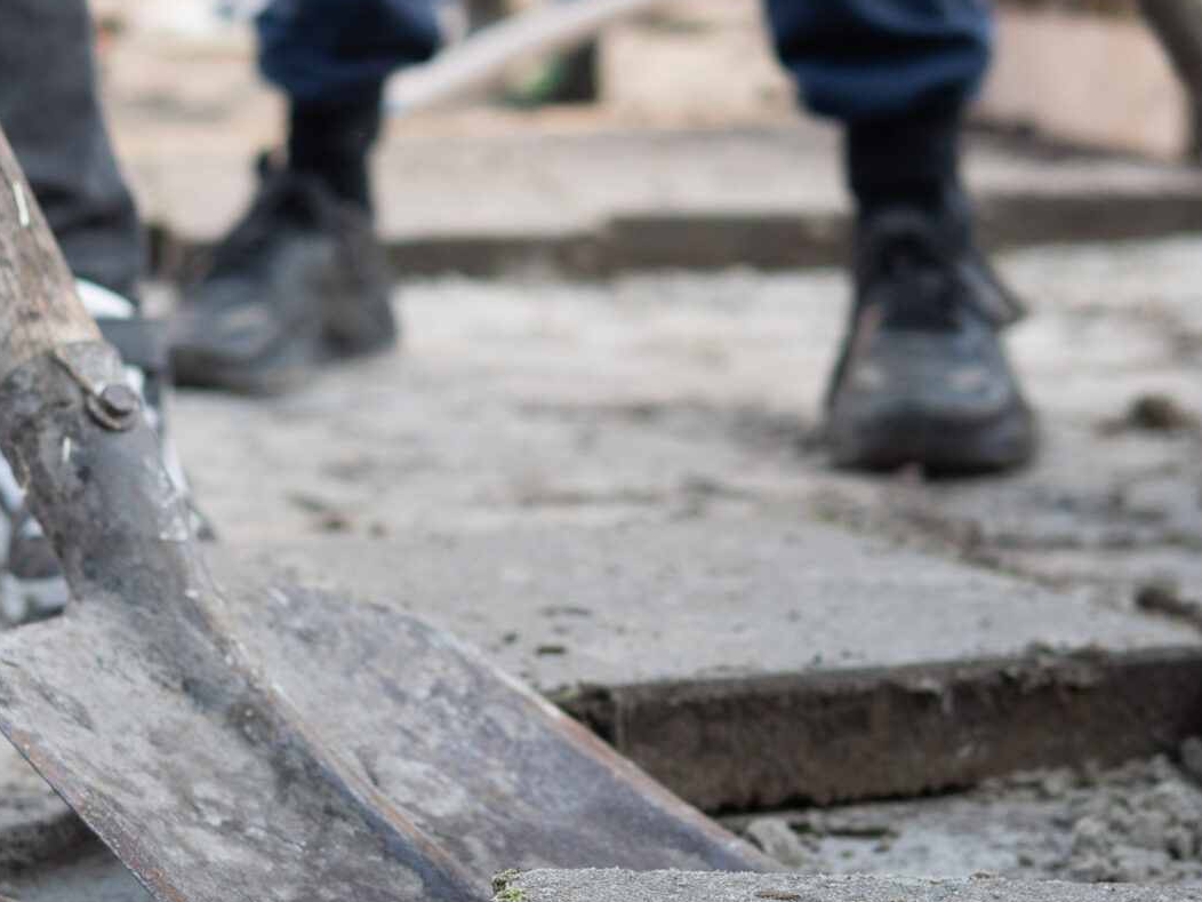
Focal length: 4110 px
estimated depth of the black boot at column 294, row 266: 2.33 metres
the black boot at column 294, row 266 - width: 0.11 metres
